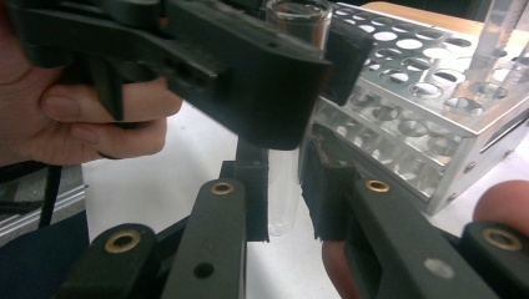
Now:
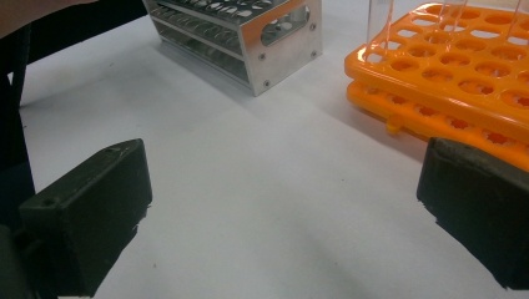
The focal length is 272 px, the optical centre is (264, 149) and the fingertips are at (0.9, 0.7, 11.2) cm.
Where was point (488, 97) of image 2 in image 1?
out of view
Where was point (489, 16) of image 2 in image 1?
out of view
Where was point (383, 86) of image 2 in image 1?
out of view
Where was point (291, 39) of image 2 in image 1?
[504, 139]
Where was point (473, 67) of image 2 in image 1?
out of view
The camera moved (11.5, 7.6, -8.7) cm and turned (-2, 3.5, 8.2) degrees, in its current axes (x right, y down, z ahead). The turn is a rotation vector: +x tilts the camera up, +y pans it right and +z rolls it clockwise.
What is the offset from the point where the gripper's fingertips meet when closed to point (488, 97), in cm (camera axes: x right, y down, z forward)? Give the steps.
Match in image 1: out of view, so can't triangulate
Depth ≈ 15.3 cm
Right of the camera ≈ 12.8 cm
Down from the camera ≈ -2.9 cm
From the fingertips = (right, down, depth) − fingertips = (12.8, -2.9, 15.3) − (0.9, 0.7, 11.2) = (11.9, -3.6, 4.1) cm
Between the fingers? no
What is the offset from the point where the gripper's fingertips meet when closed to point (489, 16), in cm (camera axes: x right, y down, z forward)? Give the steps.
Match in image 1: out of view, so can't triangulate
Depth ≈ 21.2 cm
Right of the camera ≈ 17.7 cm
Down from the camera ≈ -10.4 cm
From the fingertips = (right, down, depth) − fingertips = (17.7, -10.4, 21.2) − (0.9, 0.7, 11.2) = (16.8, -11.1, 10.0) cm
Between the fingers? no
